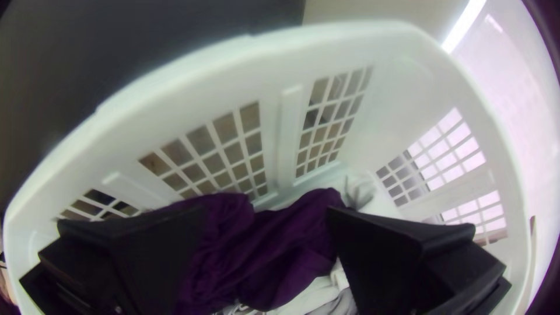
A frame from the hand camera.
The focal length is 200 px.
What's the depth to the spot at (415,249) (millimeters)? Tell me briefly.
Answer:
Estimated at 43 mm.
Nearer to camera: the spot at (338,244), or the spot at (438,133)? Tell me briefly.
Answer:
the spot at (338,244)
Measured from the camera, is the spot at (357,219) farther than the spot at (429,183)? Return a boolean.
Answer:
False
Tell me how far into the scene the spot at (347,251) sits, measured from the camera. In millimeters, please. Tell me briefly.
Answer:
Roughly 82 mm.
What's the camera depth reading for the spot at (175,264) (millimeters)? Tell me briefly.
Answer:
About 71 mm.
